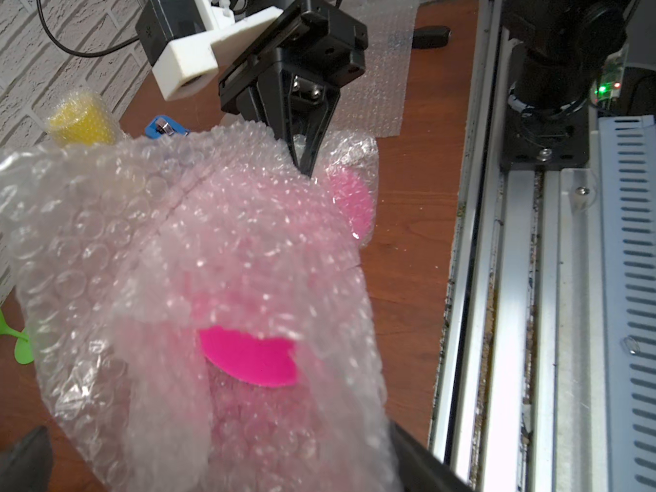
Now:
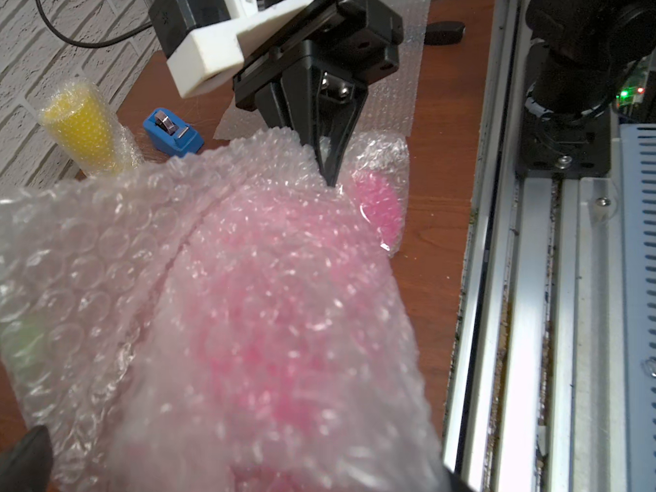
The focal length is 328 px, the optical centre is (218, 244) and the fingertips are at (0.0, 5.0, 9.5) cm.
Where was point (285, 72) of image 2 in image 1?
[260, 77]
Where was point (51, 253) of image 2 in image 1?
[62, 204]
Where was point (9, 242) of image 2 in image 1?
[29, 190]
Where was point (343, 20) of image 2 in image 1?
[308, 29]
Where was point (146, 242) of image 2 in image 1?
[141, 205]
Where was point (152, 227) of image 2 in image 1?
[145, 192]
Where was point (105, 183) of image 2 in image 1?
[106, 149]
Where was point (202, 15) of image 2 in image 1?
[179, 28]
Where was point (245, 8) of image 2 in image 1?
[220, 21]
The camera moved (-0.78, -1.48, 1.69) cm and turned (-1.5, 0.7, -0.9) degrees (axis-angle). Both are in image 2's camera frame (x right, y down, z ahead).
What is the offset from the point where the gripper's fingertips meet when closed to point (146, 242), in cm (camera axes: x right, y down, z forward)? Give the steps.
Same point in image 1: (141, 205)
Lens distortion: small
With the camera's turn undone = (141, 205) rotated by (1.5, -0.7, 0.9) degrees = (137, 195)
Shift in y = 195 - 242 = -47 px
Pixels from centre = 195 - 244 = -49 px
Depth = (focal length · move down - pixels from centre · move ahead) / shift = (328 · (-1.48) - (-49) · 1.69) / (-47) = (-485.44 - (-82.81)) / (-47) = -402.63 / (-47) = 8.6 cm
Right of the camera = (x - centre x) · depth / focal length = (146 - 218) · 8.6 / 328 = -1.9 cm
Down from the camera = (y - centre y) · depth / focal length = (242 - 244) · 8.6 / 328 = -0.1 cm
Offset = (right, down, depth) - fingertips = (-1.9, -0.1, 8.6) - (0.0, 5.0, 9.5) = (-1.9, -5.1, -0.9) cm
Between the fingers? no
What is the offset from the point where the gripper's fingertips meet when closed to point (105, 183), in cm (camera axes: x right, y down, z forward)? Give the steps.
Same point in image 1: (106, 149)
Lens distortion: small, but non-square pixels can throw off triangulation
Depth by eye ≈ 8.8 cm
Right of the camera ≈ -3.1 cm
Down from the camera ≈ -1.5 cm
Offset = (right, down, depth) - fingertips = (-3.1, -1.5, 8.8) - (0.0, 5.0, 9.5) = (-3.1, -6.5, -0.7) cm
Between the fingers? no
